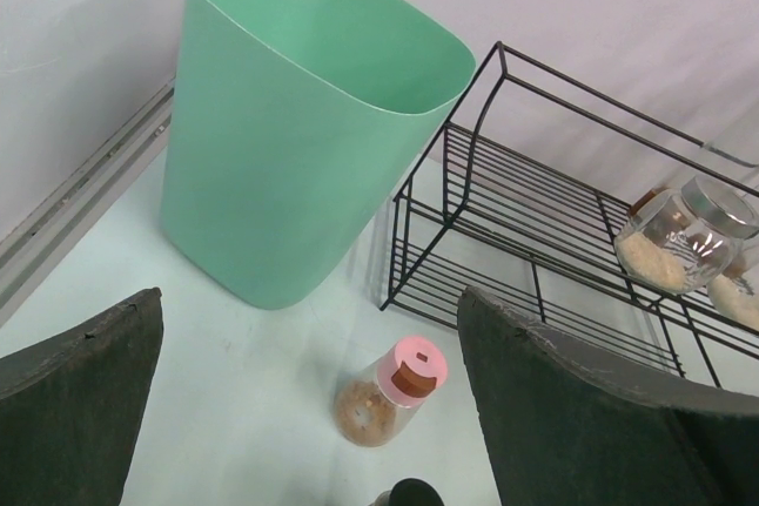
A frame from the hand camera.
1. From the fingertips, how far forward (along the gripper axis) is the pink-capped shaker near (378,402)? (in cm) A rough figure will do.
8
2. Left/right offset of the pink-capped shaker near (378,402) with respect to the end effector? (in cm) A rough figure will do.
right by 5
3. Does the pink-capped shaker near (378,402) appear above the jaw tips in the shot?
no
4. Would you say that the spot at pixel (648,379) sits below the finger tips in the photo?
yes
